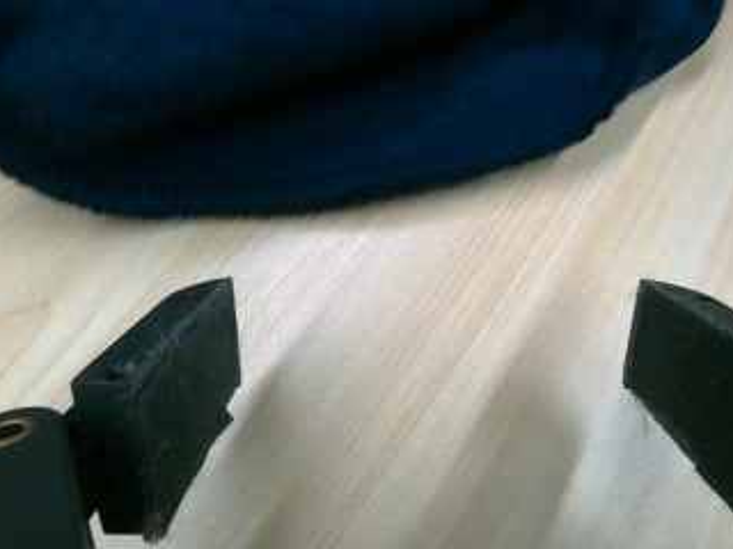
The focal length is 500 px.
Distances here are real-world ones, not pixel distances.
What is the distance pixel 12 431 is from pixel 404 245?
0.302 ft

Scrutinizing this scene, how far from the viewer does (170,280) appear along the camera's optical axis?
127 millimetres

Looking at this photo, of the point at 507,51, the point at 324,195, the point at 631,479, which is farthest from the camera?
the point at 507,51

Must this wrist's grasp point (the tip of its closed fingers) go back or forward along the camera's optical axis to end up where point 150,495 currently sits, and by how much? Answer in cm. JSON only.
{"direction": "back", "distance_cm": 4.6}

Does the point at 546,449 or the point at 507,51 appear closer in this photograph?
the point at 546,449

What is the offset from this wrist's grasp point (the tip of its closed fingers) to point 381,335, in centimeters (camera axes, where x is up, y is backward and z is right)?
(-0.7, -0.9, -1.1)

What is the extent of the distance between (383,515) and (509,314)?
0.184ft

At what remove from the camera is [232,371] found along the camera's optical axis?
0.099 meters

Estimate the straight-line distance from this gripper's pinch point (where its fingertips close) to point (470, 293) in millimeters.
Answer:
18

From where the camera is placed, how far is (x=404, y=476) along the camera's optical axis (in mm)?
108

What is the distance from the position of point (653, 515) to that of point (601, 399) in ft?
0.086

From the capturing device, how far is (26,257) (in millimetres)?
130

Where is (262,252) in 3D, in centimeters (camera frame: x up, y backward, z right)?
(0.6, -13.1, -2.7)

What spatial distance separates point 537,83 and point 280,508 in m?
0.134

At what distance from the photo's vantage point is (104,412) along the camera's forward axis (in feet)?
0.209

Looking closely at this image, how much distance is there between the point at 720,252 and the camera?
0.133 metres

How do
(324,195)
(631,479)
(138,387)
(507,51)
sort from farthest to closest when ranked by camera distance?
1. (507,51)
2. (324,195)
3. (631,479)
4. (138,387)

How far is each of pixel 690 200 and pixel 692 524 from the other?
88 millimetres

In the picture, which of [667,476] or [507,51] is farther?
[507,51]

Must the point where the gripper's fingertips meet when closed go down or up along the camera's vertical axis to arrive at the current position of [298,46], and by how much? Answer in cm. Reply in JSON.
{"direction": "up", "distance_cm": 6.4}

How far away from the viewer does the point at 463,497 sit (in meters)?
0.106

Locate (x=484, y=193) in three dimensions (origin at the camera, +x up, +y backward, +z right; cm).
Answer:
(2.3, -14.1, 3.4)

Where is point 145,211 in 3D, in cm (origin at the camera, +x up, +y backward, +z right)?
(1.6, -13.2, -5.8)

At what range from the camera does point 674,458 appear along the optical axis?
0.109 meters

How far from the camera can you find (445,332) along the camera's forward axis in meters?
0.122

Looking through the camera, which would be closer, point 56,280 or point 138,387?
point 138,387

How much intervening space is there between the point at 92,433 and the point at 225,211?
8.0 cm
